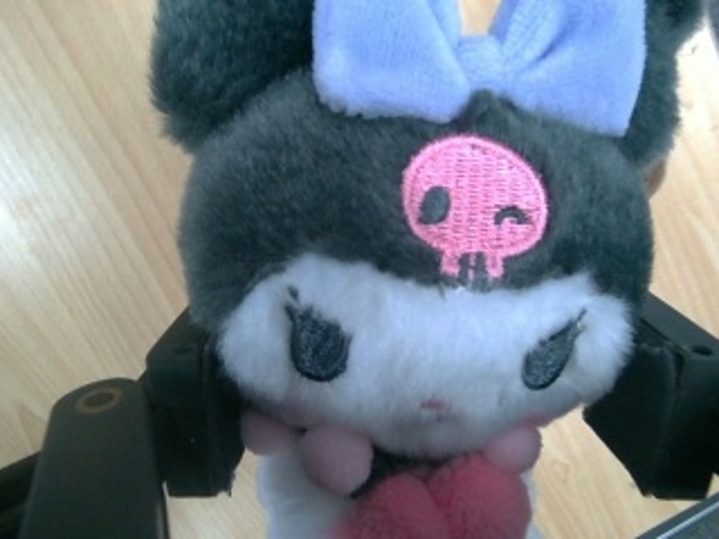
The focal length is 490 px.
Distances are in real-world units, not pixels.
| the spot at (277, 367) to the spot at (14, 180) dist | 12 inches |
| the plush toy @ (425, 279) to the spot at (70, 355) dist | 12 inches |
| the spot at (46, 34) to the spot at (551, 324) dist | 13 inches |
